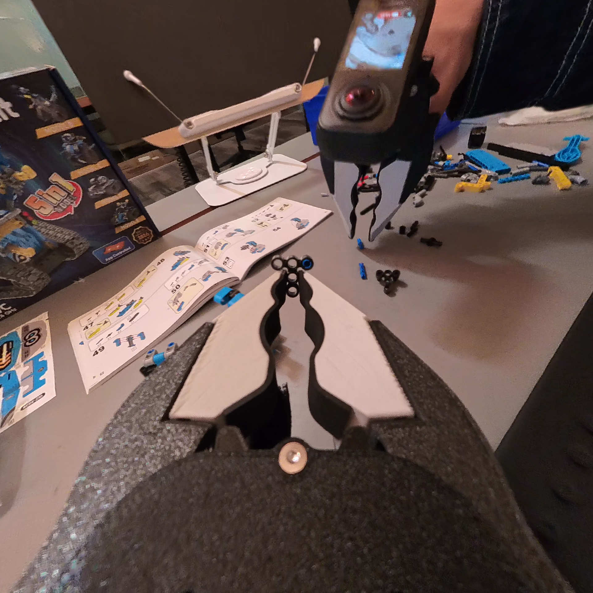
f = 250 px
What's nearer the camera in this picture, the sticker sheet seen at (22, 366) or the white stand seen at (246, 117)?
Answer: The sticker sheet
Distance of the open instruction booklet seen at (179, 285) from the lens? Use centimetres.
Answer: 30.1 centimetres
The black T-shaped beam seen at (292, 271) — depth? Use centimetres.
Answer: 13.7 centimetres
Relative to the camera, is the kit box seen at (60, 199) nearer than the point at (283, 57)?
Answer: Yep
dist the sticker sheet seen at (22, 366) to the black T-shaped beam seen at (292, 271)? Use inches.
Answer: 13.8 inches
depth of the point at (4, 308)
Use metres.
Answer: 0.342 metres
